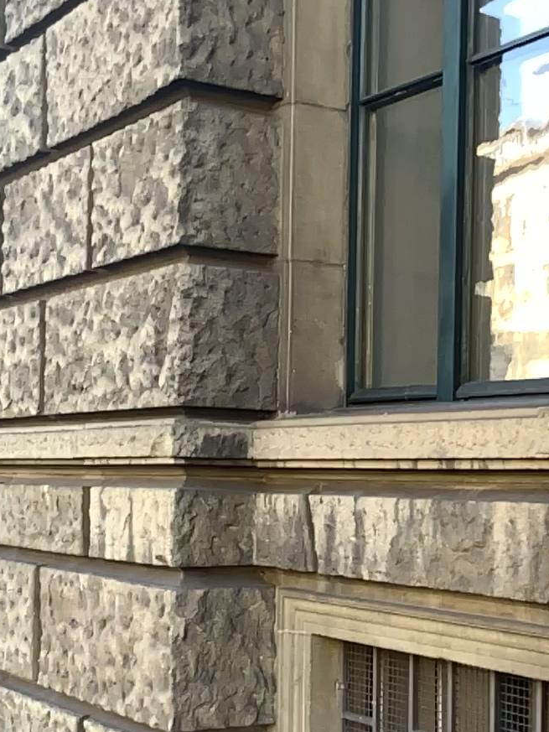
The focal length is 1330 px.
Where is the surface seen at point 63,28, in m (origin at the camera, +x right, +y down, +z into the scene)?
(-0.78, -1.25, 5.00)

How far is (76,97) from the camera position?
4881 mm

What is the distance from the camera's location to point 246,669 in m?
4.12

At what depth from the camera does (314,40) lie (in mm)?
4477

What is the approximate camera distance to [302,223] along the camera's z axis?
14.4 ft

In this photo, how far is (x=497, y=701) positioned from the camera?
354 cm

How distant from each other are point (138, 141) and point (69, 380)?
2.87ft

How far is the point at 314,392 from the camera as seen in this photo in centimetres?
436

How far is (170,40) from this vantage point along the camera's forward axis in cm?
442

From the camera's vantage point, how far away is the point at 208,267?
422 centimetres

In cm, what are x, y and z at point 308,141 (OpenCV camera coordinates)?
(11, -74, 442)

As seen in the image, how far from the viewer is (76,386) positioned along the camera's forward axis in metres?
4.70

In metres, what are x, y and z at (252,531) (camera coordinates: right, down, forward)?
(-0.07, 0.52, 4.13)
